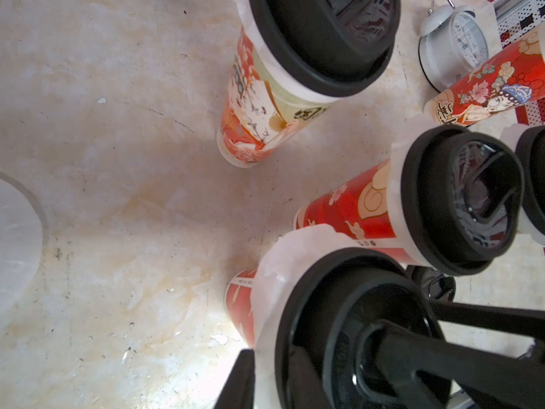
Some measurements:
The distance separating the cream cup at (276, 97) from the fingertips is 5.2 in.
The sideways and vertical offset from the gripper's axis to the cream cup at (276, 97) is 0.2 in to the right and 3.2 in up.
